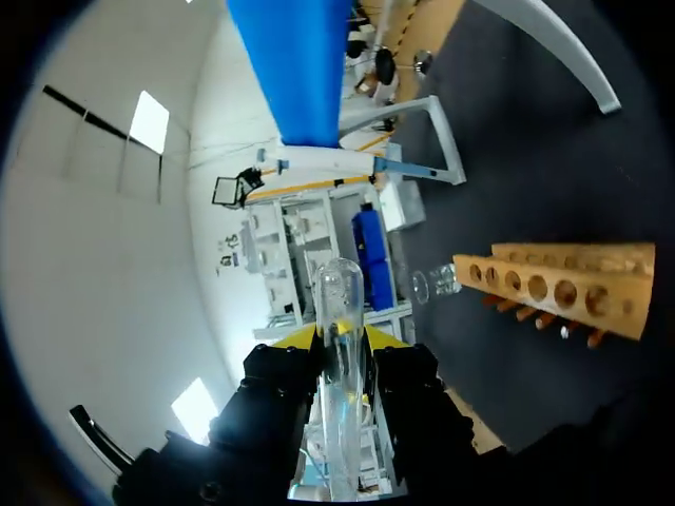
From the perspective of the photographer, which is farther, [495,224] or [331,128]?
[495,224]

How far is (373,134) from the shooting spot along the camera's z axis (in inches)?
92.71

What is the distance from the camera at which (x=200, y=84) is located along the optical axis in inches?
88.93

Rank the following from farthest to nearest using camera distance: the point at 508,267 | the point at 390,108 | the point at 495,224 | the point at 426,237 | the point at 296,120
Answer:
1. the point at 426,237
2. the point at 390,108
3. the point at 495,224
4. the point at 296,120
5. the point at 508,267

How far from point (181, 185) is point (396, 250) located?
2610 millimetres

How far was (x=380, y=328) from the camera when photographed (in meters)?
1.95

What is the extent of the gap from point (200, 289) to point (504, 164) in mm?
2905

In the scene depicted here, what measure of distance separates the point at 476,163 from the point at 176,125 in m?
3.15

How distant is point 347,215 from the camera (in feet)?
7.85

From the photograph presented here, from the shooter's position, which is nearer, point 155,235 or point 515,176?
point 515,176

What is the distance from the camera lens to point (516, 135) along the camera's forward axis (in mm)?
176

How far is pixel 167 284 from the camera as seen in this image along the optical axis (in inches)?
66.76

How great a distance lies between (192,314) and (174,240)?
2.770 feet

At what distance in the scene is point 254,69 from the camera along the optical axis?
4.49 inches

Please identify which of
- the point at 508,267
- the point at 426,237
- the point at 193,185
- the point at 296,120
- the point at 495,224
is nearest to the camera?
the point at 508,267

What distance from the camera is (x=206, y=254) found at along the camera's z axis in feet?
7.54

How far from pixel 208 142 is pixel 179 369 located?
2697 mm

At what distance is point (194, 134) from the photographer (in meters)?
2.28

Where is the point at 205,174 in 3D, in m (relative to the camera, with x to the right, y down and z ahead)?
(-1.706, -0.902, 2.292)

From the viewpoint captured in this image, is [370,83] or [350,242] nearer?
[370,83]

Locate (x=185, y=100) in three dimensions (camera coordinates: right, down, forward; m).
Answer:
(-2.184, -2.034, 2.001)

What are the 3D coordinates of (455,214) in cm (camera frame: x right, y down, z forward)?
(20.6, -5.9, 36.6)

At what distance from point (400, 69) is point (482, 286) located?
2.35 metres
